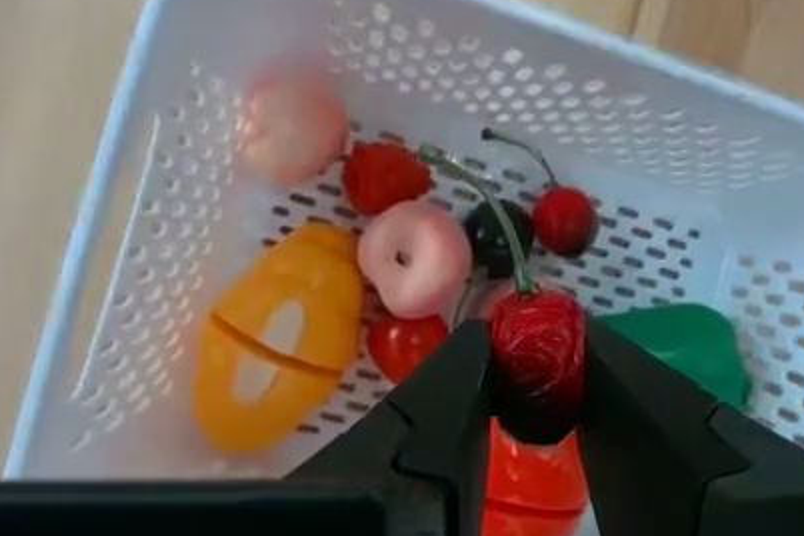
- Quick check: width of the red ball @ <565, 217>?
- About 2.1 centimeters, judging by the image.
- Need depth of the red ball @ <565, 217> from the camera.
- Its depth is about 20.7 centimeters.
